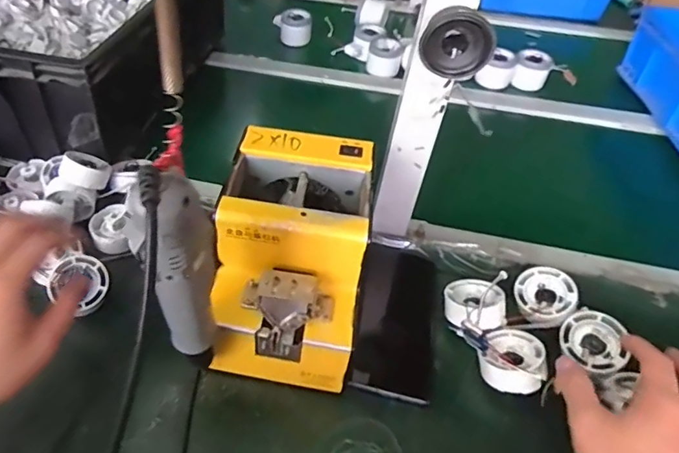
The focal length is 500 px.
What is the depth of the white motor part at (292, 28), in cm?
96.4
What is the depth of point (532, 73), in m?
0.830
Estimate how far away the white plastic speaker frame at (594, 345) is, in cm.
45.3
